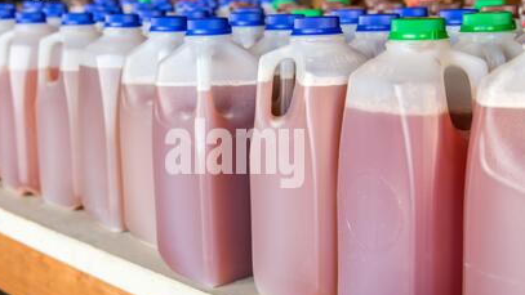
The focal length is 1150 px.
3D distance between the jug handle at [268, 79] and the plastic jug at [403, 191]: 16 cm
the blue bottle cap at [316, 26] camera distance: 93 cm
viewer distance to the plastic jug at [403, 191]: 86 cm
